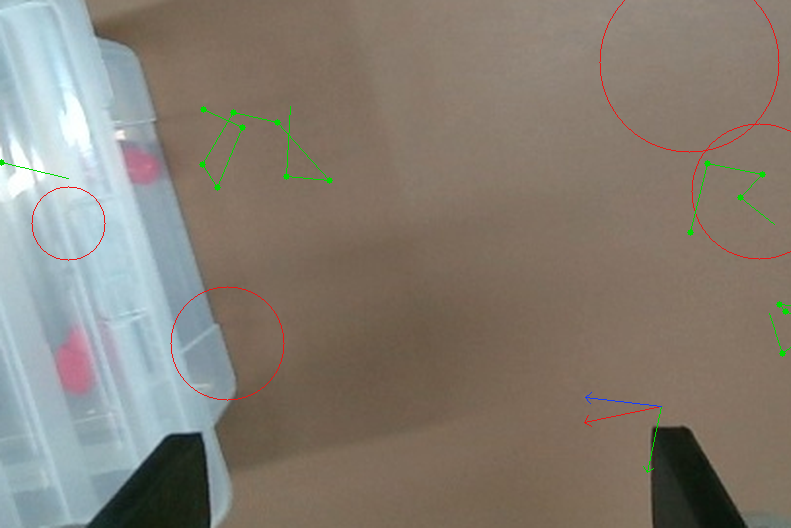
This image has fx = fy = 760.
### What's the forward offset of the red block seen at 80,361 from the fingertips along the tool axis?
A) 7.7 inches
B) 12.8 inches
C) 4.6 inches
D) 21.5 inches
B)

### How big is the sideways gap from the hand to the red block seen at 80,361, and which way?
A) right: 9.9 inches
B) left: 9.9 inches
B)

